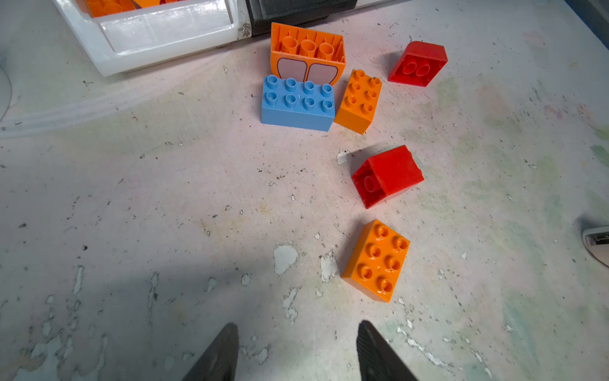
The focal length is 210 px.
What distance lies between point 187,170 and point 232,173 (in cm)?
3.4

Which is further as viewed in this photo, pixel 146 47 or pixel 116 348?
pixel 146 47

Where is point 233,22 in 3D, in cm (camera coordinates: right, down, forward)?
(-5.2, -14.0, 17.5)

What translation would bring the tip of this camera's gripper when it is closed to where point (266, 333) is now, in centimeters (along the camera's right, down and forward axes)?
(-2.1, 3.3, 5.1)

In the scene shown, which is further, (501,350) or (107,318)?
(501,350)

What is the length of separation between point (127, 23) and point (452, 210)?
299mm

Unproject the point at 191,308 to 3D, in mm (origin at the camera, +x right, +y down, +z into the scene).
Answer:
(-70, 65, 142)

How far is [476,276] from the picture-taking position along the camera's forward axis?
18.9cm

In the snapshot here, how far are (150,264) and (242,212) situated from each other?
0.069 meters

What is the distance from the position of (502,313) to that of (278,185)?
0.219 meters

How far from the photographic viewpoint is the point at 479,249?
0.198m

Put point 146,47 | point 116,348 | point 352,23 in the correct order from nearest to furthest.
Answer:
point 116,348 < point 146,47 < point 352,23

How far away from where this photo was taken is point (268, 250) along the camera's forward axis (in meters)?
0.162

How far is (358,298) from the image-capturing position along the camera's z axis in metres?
0.164

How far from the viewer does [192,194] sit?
16.4 centimetres

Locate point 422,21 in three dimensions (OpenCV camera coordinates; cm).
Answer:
(16.5, -22.5, 28.2)

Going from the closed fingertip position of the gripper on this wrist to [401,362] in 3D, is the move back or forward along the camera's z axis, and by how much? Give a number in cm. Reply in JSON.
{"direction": "back", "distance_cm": 2.8}

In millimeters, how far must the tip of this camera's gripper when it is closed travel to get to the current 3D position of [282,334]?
63

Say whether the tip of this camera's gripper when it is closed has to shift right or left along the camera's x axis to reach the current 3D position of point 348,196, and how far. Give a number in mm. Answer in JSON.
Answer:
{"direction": "right", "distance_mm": 45}

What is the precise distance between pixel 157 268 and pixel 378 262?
154mm

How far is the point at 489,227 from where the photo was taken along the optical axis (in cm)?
20.7

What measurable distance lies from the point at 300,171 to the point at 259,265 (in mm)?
80

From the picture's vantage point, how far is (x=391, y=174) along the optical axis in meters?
0.166

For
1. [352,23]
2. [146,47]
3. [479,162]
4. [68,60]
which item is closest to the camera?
[146,47]

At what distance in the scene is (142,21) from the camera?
5.95 inches

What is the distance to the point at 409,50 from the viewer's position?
211 mm
